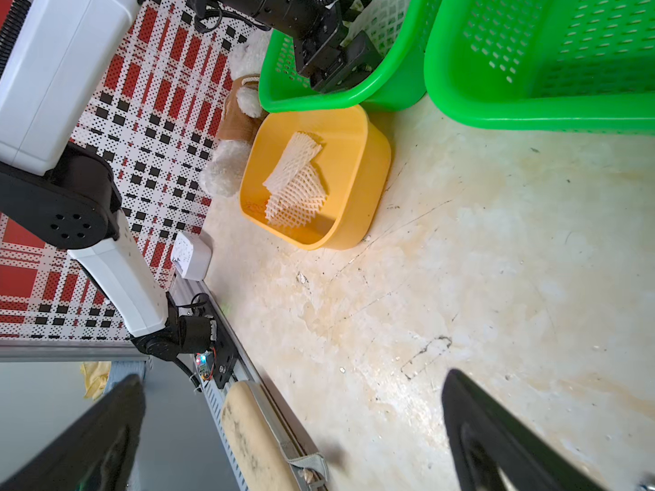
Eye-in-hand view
Where's the small green basket seen at (x=570, y=43) relative to you, gripper frame, all three ways? Tell me briefly.
Move 22.5 cm to the right, 9.9 cm up and 21.5 cm forward.
From the wrist camera view, how far is the yellow bowl seen at (x=363, y=177) from the fingertips? Tell me briefly.
It measures 25.1 cm.
